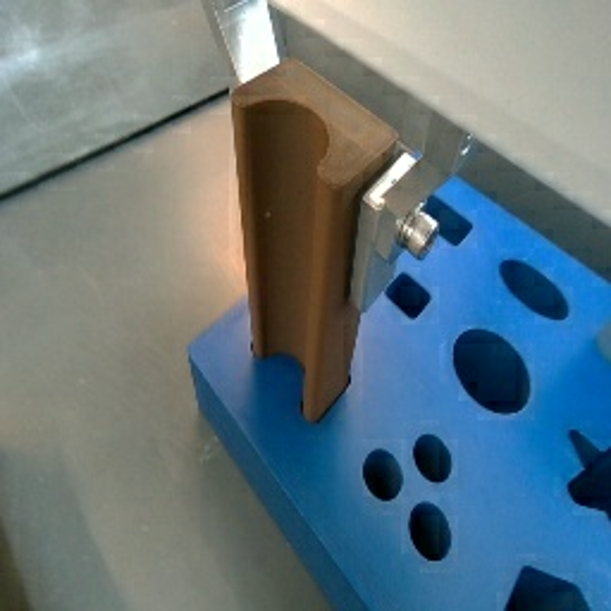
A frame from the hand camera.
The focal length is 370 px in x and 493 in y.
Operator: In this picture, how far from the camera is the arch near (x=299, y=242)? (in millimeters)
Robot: 145
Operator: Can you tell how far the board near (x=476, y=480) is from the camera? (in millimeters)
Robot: 175
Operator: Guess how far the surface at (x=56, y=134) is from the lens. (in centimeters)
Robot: 34.3
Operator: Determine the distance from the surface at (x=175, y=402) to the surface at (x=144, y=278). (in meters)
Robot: 0.090
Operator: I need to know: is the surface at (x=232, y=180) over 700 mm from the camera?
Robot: nope
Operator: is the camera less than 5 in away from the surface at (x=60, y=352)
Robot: nope
